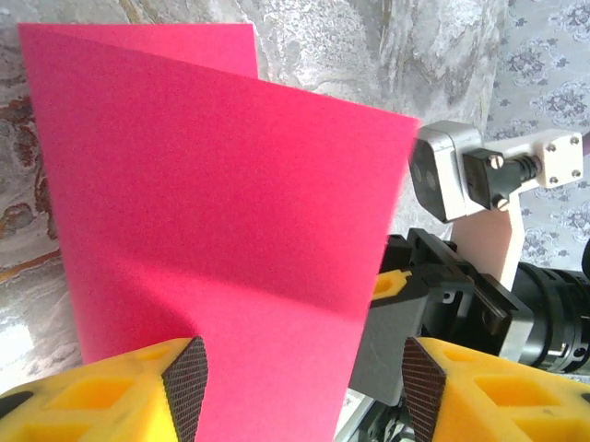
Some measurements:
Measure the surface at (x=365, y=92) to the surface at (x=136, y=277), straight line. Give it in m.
0.193 m
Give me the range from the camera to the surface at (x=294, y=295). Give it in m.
0.087 m
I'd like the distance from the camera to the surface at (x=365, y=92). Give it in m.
0.233 m
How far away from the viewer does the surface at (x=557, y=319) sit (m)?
0.174 m
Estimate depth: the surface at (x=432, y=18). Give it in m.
0.295 m
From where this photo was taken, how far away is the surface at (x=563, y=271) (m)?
0.200 m
